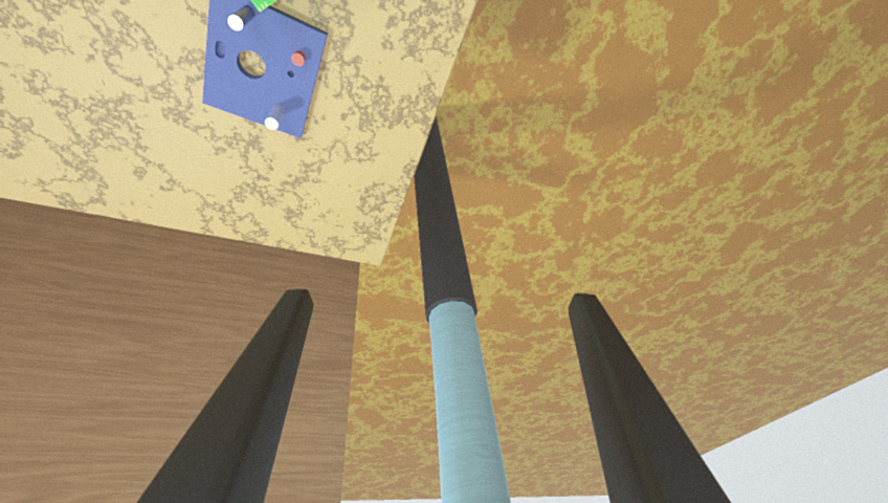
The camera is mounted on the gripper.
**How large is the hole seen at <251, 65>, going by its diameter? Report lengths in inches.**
1 in

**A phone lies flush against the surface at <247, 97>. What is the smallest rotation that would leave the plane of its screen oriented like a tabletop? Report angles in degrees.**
0°

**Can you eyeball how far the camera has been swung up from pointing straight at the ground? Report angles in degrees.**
44°

